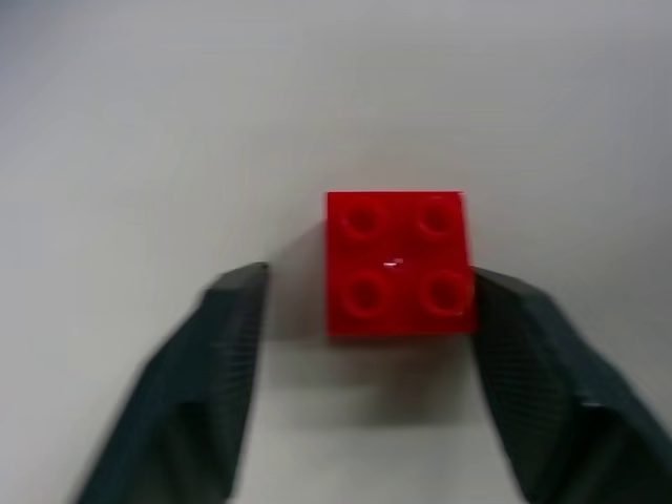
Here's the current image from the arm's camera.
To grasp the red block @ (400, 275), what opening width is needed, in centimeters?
3.0 cm
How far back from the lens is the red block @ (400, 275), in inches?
3.5 in
